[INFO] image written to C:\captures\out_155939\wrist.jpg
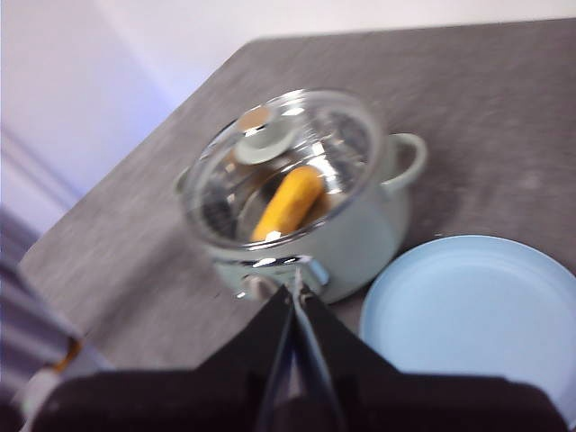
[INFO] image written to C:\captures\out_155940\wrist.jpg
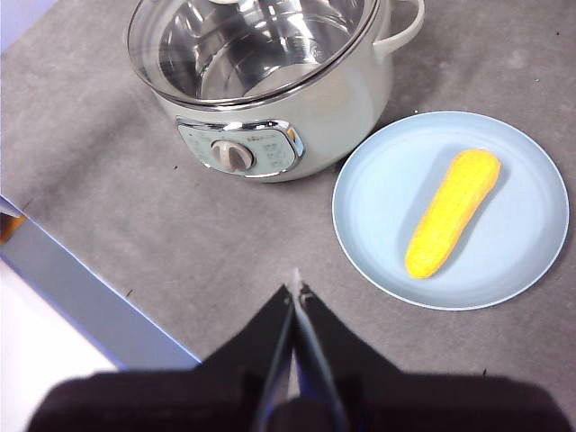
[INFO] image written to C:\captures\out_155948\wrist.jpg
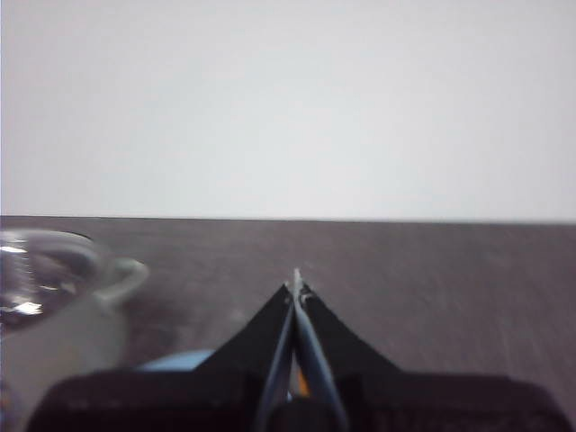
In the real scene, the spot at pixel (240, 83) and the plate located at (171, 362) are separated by 504 mm, point to point.
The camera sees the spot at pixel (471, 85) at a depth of 682 mm.
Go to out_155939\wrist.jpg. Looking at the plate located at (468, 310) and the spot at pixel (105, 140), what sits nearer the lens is the plate located at (468, 310).
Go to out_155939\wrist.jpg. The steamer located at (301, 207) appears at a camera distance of 479 mm.
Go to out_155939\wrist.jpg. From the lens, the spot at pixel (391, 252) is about 430 mm away.
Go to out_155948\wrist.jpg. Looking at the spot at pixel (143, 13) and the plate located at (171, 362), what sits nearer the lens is the plate located at (171, 362).
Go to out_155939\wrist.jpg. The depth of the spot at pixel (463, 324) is 385 mm.
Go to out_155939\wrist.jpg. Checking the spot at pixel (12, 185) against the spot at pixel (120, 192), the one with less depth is the spot at pixel (120, 192).
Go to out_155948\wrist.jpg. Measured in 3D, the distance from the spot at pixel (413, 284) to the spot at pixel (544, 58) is 421 mm.
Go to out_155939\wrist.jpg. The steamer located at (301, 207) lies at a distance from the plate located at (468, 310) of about 207 mm.
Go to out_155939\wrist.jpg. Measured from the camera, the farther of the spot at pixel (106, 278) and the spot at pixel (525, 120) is the spot at pixel (106, 278).
